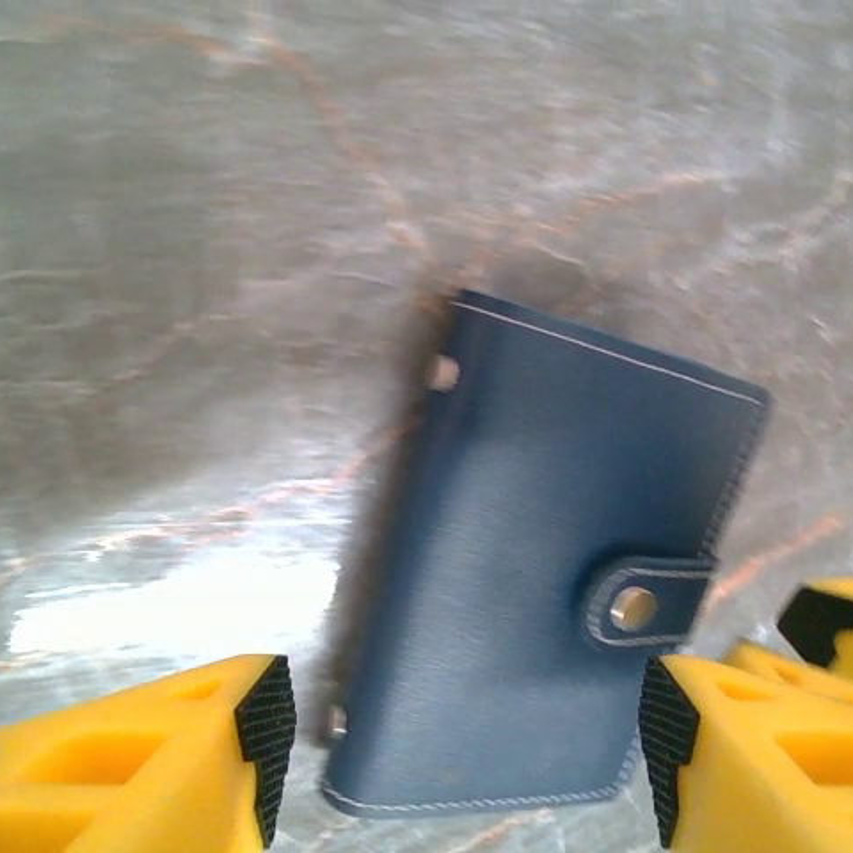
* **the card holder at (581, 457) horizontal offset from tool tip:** 0.9in right.
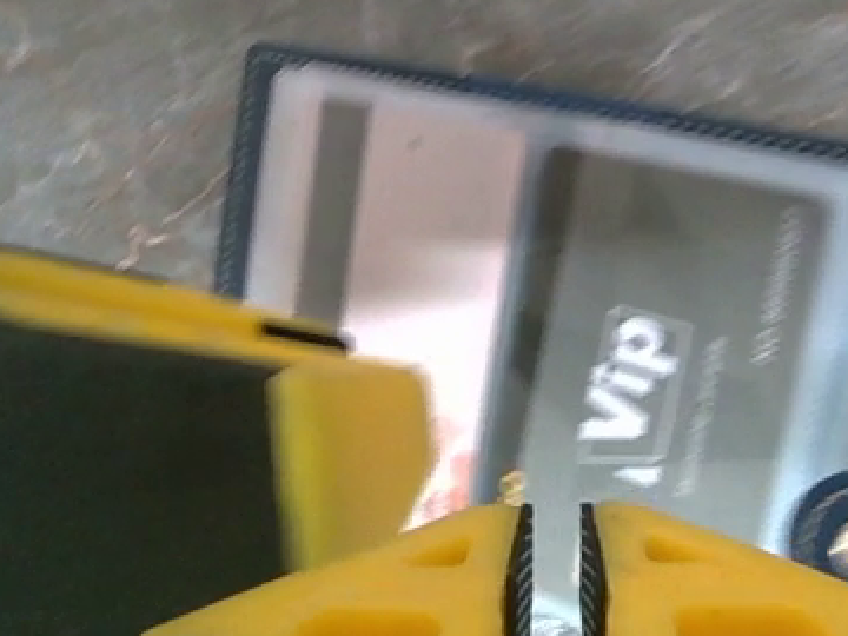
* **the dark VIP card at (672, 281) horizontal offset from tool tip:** 0.9in right.
